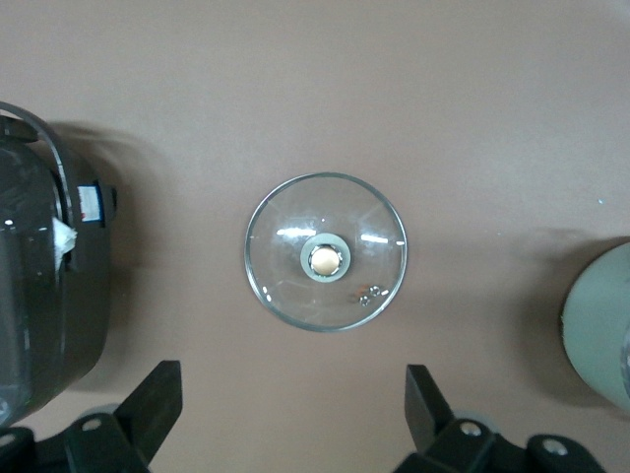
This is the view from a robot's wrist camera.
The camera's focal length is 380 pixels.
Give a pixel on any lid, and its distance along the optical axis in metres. (281, 247), 0.57 m
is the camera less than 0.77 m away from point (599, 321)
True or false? True.
